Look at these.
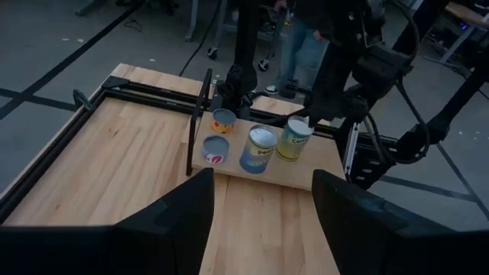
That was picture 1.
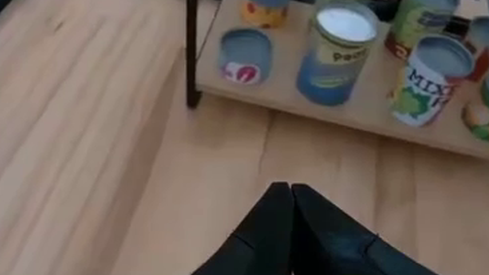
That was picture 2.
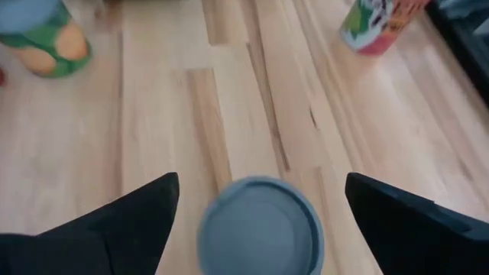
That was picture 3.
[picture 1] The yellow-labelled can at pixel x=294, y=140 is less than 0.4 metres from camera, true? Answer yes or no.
No
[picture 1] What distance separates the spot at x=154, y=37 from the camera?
2.79 metres, roughly.
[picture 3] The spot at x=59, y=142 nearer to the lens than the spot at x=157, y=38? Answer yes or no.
Yes
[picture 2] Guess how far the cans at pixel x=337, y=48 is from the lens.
About 0.43 metres from the camera.
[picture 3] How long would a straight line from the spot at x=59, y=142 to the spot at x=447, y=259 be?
It comes to 0.27 metres.
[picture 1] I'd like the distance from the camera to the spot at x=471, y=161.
Approximately 2.57 metres.
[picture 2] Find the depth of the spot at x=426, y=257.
The camera is 0.45 metres from the spot at x=426, y=257.
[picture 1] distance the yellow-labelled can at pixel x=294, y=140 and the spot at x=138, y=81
My estimate is 0.54 metres.
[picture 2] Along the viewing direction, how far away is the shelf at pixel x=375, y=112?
0.50 metres.
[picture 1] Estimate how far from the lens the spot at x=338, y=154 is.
It's 0.71 metres away.
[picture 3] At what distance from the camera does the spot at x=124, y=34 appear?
0.28 metres or so.
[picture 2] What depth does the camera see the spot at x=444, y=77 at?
I'd estimate 0.43 metres.
